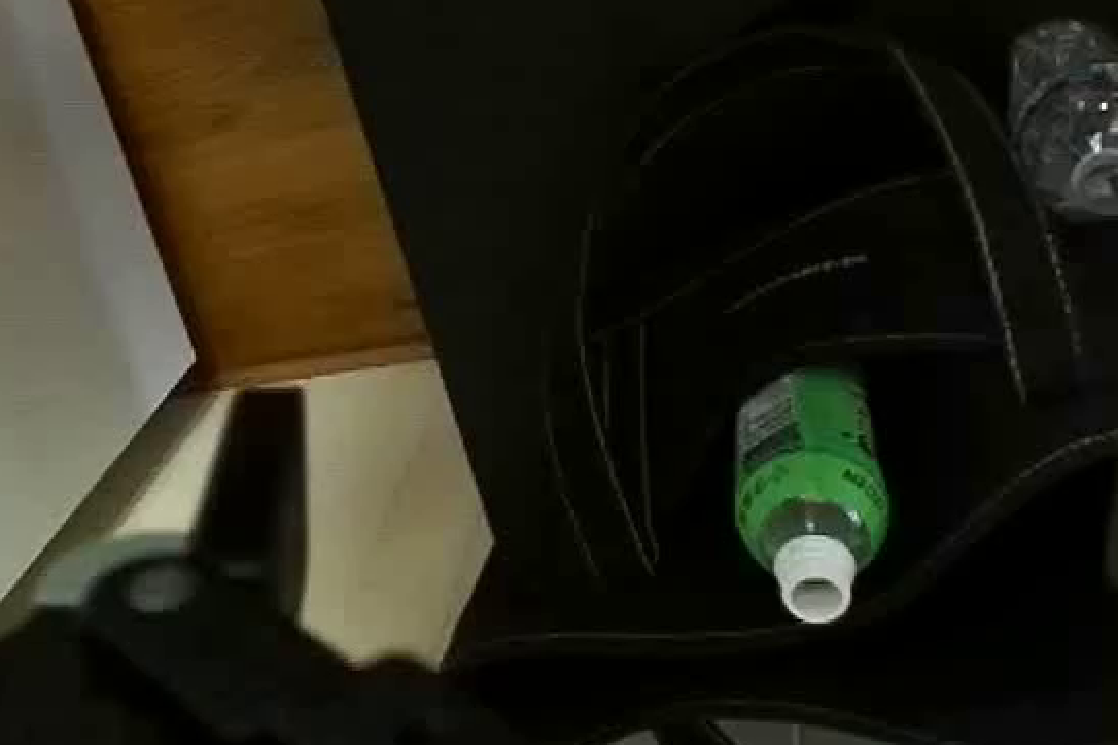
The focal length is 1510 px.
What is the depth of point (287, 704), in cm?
9.5
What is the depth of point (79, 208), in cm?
138.1
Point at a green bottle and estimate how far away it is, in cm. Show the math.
Position in the image: (810, 464)
Opposite edges: (733, 515), (886, 480)
Apparent span = sqrt((886 - 733)^2 + (515 - 480)^2) = 157 px
Physical span ≈ 6.6 cm
Depth = focal length * physical span / apparent span = 1510 * 6.6 / 157 = 63.5 cm
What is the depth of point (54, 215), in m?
1.335
